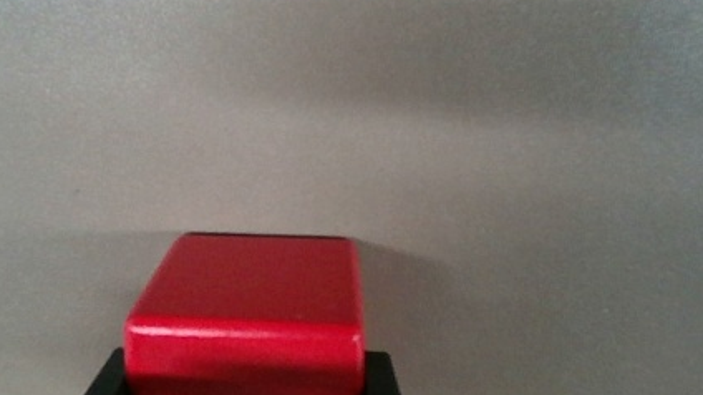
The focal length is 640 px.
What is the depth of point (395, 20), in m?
0.16
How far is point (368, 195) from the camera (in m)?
0.17
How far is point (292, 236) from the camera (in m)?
0.18
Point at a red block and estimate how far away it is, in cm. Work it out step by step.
Location: (242, 347)
Edge pixels: (126, 368), (361, 381)
Size in the image = sqrt((361 - 126)**2 + (381 - 368)**2) = 235 px
Actual size ~ 5.1 cm
Distance = focal length * actual size / size in the image = 640 * 5.1 / 235 = 13.9 cm
